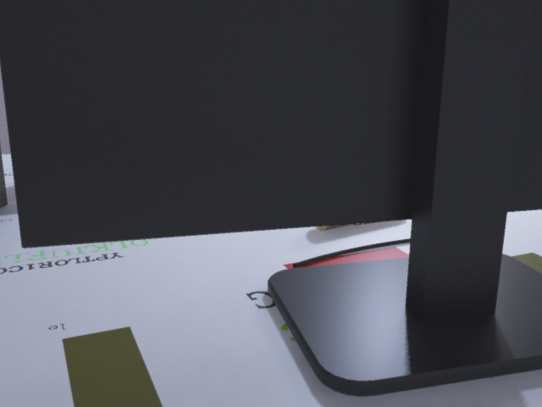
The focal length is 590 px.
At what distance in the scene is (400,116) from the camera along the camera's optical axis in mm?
371

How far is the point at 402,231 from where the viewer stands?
59.9 centimetres

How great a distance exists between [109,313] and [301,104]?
0.667 feet

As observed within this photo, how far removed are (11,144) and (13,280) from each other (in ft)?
0.641

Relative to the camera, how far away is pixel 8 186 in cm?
76.3

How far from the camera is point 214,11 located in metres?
0.328

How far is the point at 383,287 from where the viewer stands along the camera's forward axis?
1.452 ft

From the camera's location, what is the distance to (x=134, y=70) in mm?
326

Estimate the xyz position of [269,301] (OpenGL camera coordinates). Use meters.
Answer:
(-0.001, -0.073, -0.443)

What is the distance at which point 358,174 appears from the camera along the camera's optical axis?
375 mm

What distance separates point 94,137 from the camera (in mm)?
331

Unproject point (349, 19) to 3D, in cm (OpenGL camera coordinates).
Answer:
(4.6, 10.8, -34.7)

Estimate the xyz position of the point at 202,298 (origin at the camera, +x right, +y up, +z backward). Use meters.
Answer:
(-0.051, -0.072, -0.447)

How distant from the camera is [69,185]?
1.098 ft

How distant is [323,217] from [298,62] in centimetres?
9.8

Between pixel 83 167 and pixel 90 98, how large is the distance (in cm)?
3.8

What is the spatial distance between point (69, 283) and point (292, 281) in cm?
17.7
